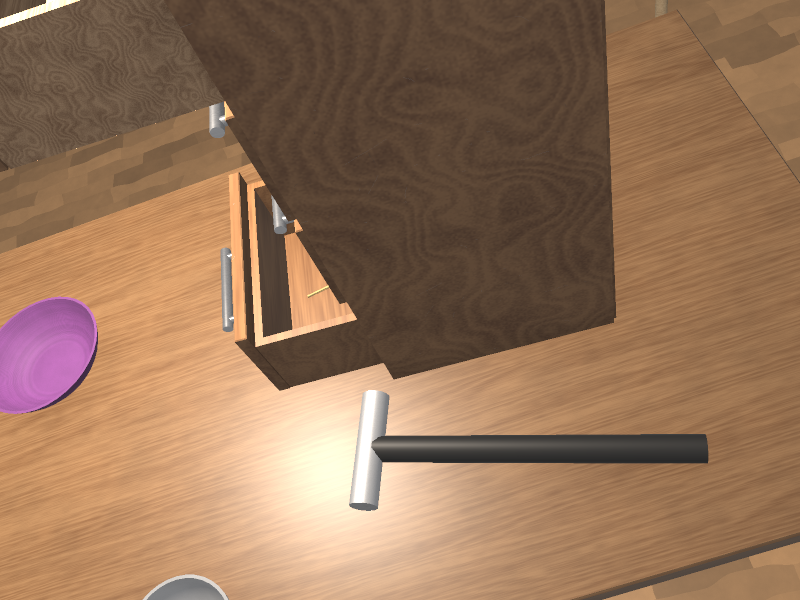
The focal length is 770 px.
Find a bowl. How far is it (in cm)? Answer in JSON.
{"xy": [45, 353], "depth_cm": 91.0}
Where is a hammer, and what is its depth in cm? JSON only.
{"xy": [500, 449], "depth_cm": 68.8}
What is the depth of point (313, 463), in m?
0.754
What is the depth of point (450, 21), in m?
0.434
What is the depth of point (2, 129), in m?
0.470
